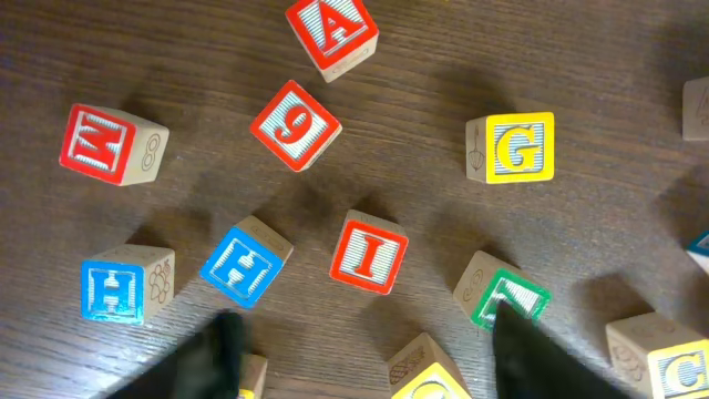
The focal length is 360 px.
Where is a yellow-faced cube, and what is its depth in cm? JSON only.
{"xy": [507, 139], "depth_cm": 16.2}
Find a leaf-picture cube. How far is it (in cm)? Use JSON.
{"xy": [493, 282], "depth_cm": 17.0}
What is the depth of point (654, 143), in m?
0.195
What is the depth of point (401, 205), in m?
0.197
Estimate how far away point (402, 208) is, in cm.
19.7
